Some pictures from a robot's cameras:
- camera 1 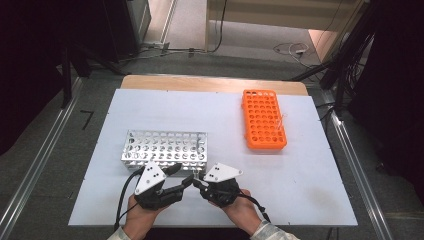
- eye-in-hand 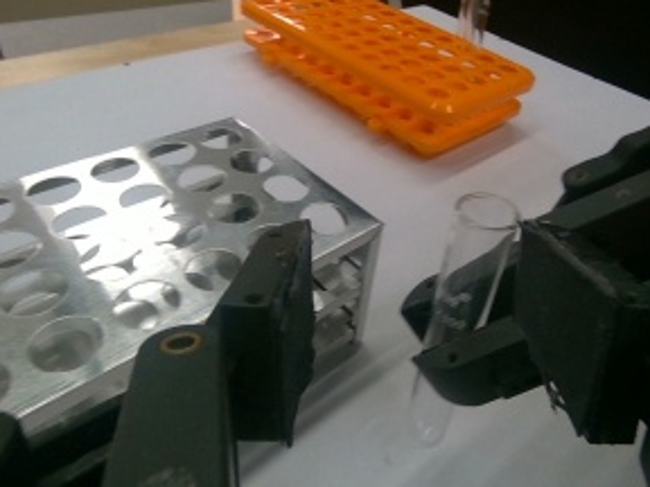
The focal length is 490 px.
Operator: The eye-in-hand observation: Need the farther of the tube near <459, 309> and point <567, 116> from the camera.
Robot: Point <567, 116>
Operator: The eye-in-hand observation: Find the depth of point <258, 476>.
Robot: 0.186 m
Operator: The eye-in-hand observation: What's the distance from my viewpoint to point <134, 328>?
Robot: 0.145 m
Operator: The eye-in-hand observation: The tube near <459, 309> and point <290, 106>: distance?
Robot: 0.310 m
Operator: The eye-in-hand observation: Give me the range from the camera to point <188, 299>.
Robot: 0.154 m
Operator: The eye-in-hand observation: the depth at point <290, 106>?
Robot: 0.403 m
